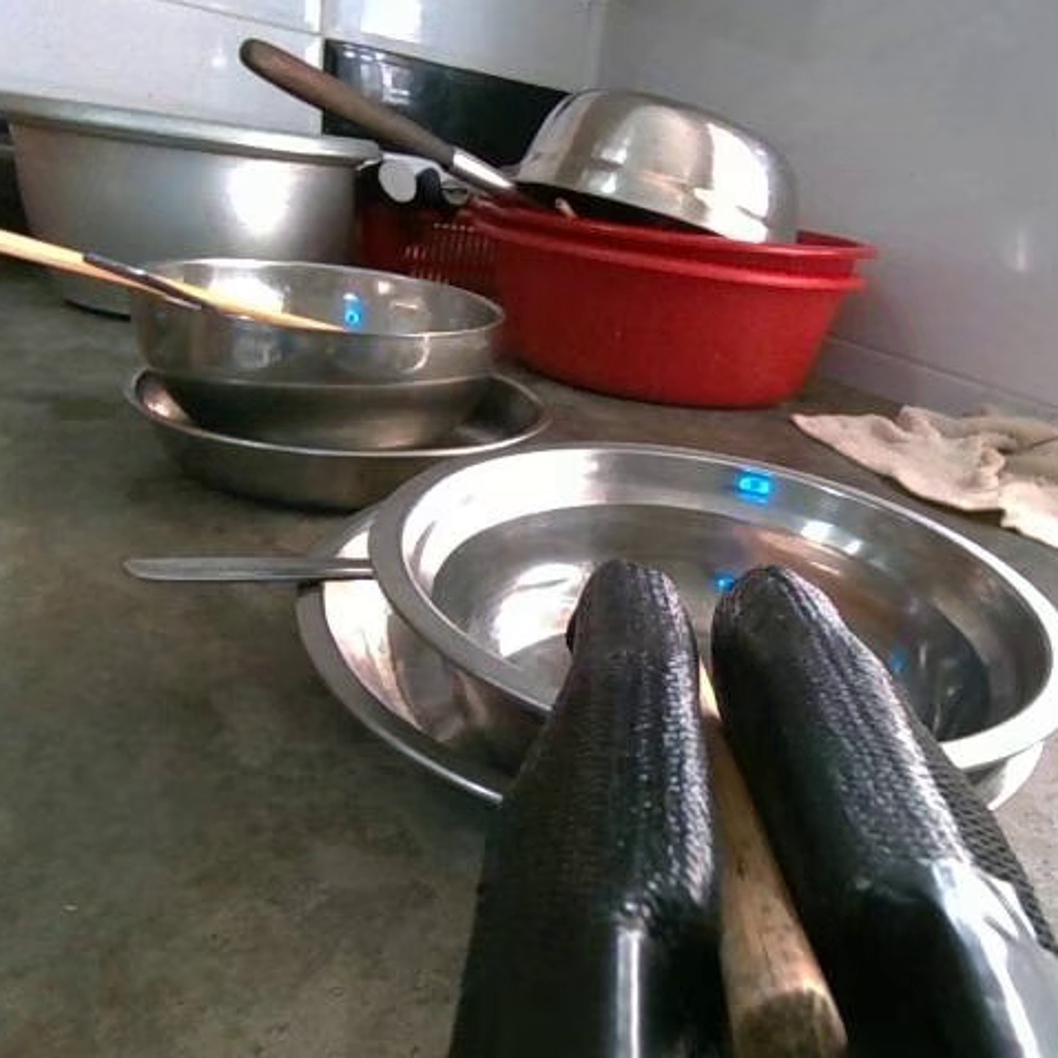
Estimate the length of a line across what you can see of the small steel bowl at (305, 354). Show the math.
Real size ≈ 13.1 cm
Opposite edges: (138, 340), (489, 371)
Size in the image = √((489 − 138)² + (371 − 340)²) = 352 px
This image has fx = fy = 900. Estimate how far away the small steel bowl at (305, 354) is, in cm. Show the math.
Depth = focal length × real size / size in the image = 900 × 13.1 / 352 = 33.5 cm
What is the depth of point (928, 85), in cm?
66.0
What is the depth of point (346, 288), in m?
0.42
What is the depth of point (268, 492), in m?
0.32
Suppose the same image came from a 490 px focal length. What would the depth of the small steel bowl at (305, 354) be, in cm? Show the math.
Depth = focal length × real size / size in the image = 490 × 13.1 / 352 = 18.2 cm
